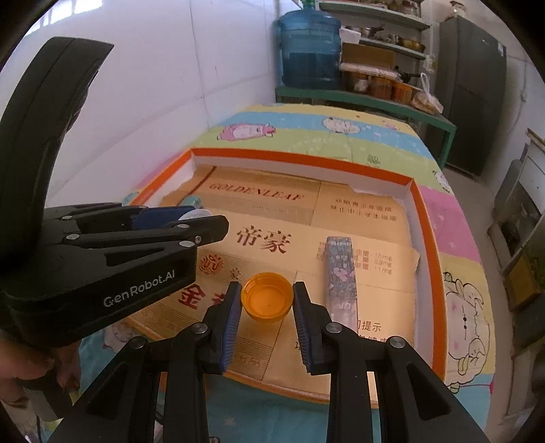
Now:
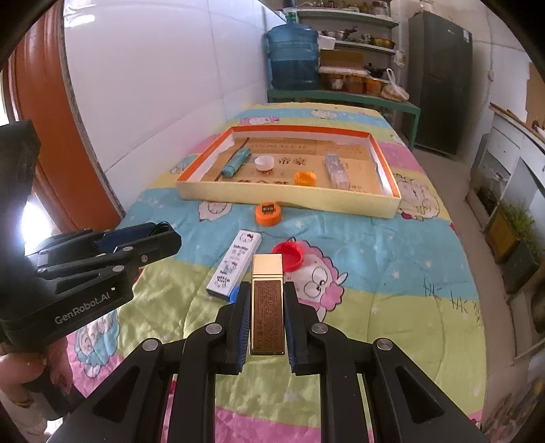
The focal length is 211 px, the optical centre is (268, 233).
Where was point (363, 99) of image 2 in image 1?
[391, 107]
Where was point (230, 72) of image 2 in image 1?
[218, 63]
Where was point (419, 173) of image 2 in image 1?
[474, 264]
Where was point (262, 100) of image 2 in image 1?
[266, 99]
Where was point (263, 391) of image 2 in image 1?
out of view
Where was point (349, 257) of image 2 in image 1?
out of view
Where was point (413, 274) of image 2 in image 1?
out of view
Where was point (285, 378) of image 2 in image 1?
out of view
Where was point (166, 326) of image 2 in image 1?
out of view
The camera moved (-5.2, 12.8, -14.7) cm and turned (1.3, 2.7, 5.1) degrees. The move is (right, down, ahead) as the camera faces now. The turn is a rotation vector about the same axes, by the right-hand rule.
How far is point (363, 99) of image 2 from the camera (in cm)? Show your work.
Same point in image 1: (391, 107)
Lens distortion: too large to triangulate
Estimated depth ≈ 80.5 cm
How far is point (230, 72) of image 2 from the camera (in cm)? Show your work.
Same point in image 1: (218, 63)
Lens distortion: too large to triangulate
Estimated depth ≈ 53.2 cm
